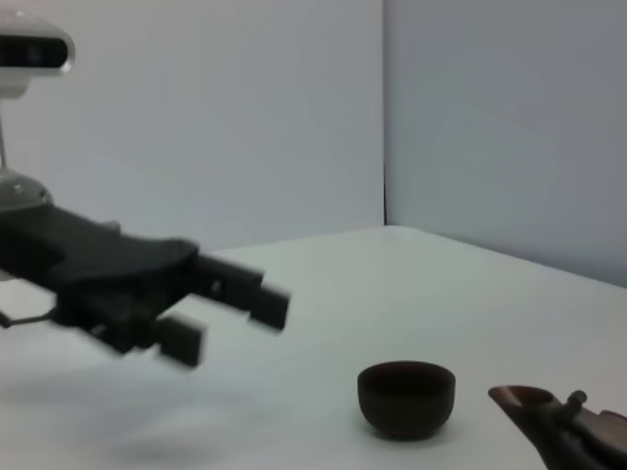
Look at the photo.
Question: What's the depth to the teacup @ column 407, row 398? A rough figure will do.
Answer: About 44cm

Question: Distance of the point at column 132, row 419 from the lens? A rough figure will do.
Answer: About 50cm

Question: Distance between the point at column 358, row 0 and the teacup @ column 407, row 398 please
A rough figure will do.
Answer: About 59cm

